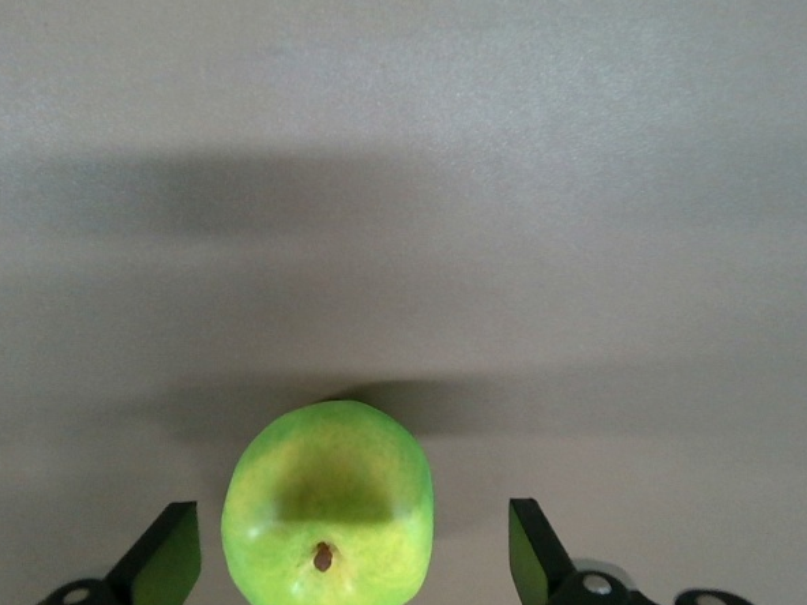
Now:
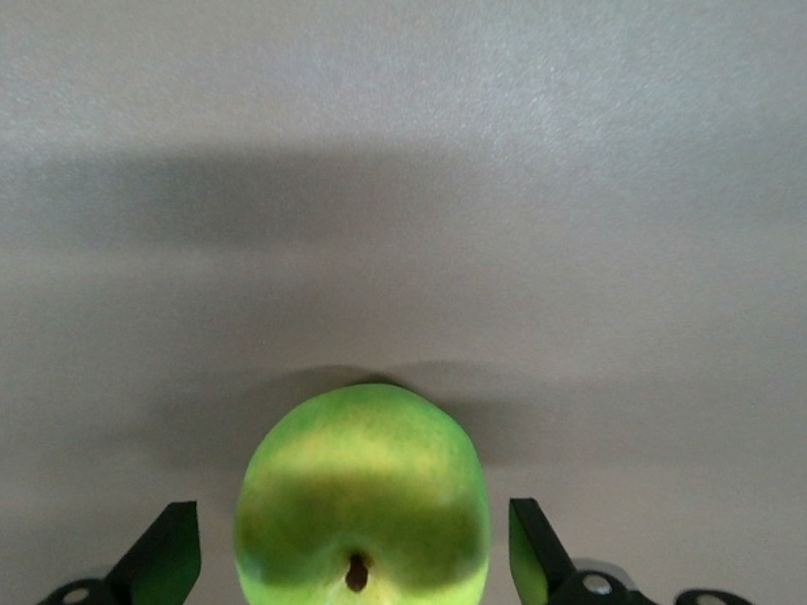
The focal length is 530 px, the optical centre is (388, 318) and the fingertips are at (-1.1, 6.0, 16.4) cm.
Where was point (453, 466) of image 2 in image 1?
[402, 470]
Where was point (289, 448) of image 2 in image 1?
[269, 455]
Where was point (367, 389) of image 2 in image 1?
[335, 405]
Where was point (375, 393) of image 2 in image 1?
[341, 409]
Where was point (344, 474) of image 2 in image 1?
[313, 476]
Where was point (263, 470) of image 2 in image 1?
[248, 472]
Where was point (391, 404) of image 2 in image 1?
[354, 418]
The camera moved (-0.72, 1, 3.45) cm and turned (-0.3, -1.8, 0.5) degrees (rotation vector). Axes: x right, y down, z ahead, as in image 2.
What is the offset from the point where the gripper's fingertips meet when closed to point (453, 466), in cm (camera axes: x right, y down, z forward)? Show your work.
Match in image 1: (402, 470)
Lens distortion: small
Corrected for the turn = (402, 470) rotated by (0.3, 1.8, -0.5) degrees = (420, 467)
Parallax in x = 420 - 453 = -33 px
Pixels from centre = 420 - 388 = 32 px
Depth = (focal length × move right - pixels from centre × move ahead) / parallax = (530 × (-0.72) - 32 × 3.45) / (-33) = (-381.6 - 110.4) / (-33) = -492 / (-33) = 14.9 cm
Right of the camera = (x - centre x) × depth / focal length = (453 - 388) × 14.9 / 530 = 1.8 cm
Down from the camera = (y - centre y) × depth / focal length = (466 - 318) × 14.9 / 530 = 4.2 cm
From the fingertips = (right, down, depth) - fingertips = (1.8, 4.2, 14.9) - (-1.1, 6.0, 16.4) = (2.9, -1.8, -1.5) cm
Between the fingers? no
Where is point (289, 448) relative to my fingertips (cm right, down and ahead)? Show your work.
Match in image 1: (269, 455)
Lens distortion: small
Corrected for the turn = (269, 455) rotated by (0.3, 1.8, -0.5) degrees = (288, 452)
Parallax in y = 452 - 448 = 4 px, too small to triangulate
Depth by eye ≈ 14.6 cm
Right of the camera = (x - centre x) × depth / focal length = (289 - 388) × 14.6 / 530 = -2.7 cm
Down from the camera = (y - centre y) × depth / focal length = (448 - 318) × 14.6 / 530 = 3.6 cm
From the fingertips = (right, down, depth) - fingertips = (-2.7, 3.6, 14.6) - (-1.1, 6.0, 16.4) = (-1.6, -2.4, -1.8) cm
Between the fingers? no
